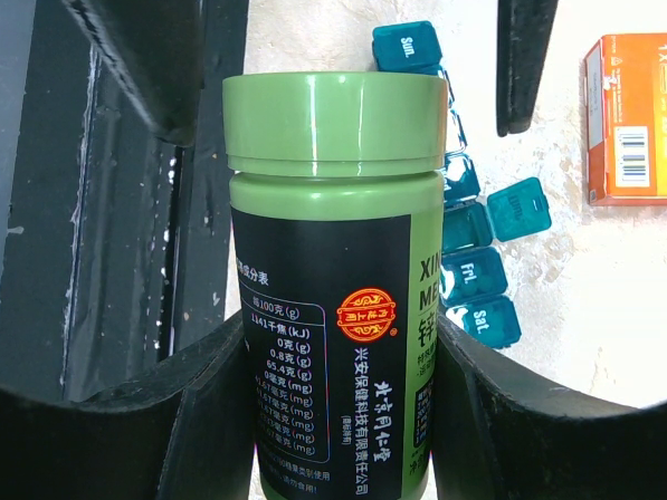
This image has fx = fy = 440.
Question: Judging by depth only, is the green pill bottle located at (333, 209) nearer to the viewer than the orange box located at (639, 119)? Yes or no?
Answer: Yes.

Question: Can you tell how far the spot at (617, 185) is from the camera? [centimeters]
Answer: 25 centimeters.

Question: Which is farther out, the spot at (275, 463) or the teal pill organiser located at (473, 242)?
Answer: The teal pill organiser located at (473, 242).

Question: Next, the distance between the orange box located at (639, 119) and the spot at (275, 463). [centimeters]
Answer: 27 centimeters.

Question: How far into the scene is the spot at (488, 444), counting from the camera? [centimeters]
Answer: 8 centimeters.

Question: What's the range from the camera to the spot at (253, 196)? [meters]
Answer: 0.09 meters.

